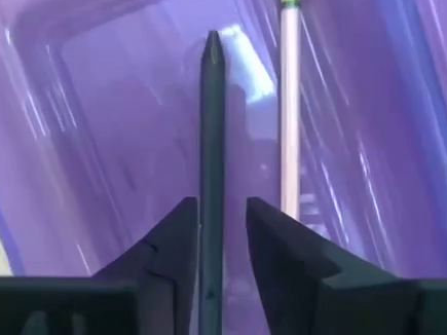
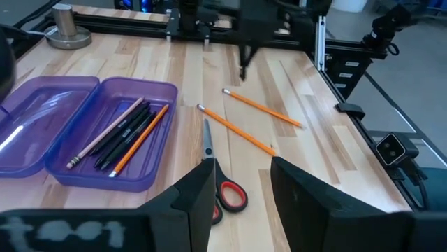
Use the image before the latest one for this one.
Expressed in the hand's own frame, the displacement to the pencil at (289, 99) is 28 mm to the right, 30 mm up and 32 mm forward.
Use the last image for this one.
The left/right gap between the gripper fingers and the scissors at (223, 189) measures 13 mm to the left.
